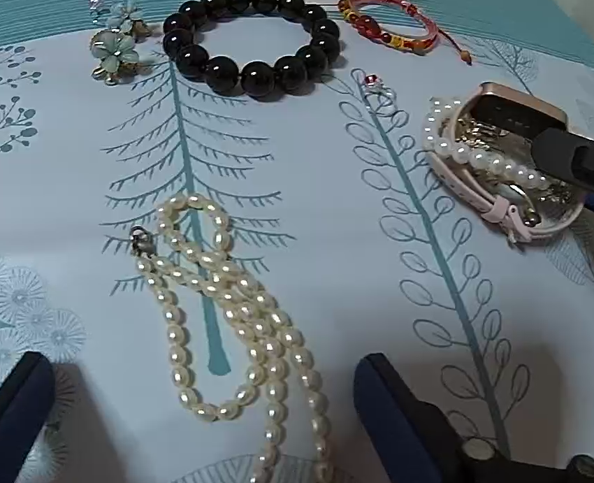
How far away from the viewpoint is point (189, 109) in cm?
16.8

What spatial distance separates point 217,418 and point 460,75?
0.706 ft

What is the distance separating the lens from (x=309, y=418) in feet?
0.381

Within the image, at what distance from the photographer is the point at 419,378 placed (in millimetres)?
129

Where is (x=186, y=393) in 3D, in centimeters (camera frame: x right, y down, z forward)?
(-2.9, 4.3, 11.2)

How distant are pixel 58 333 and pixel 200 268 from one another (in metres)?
0.049

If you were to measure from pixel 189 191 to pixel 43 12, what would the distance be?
0.552 feet

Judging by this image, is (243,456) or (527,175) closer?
(243,456)

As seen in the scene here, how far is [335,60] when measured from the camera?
0.198 meters

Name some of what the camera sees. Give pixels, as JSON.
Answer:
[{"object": "pearl necklace", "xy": [237, 330]}]

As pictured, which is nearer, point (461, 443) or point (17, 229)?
point (461, 443)

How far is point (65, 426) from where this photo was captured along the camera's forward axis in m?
0.099

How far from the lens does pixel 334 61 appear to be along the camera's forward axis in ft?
0.663

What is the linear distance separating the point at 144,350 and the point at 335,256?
0.069 metres

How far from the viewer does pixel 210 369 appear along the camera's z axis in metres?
0.118

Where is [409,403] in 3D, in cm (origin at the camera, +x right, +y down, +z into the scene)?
(2.8, 3.7, 9.5)

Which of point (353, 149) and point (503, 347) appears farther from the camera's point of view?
point (353, 149)

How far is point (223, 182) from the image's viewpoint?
0.497ft
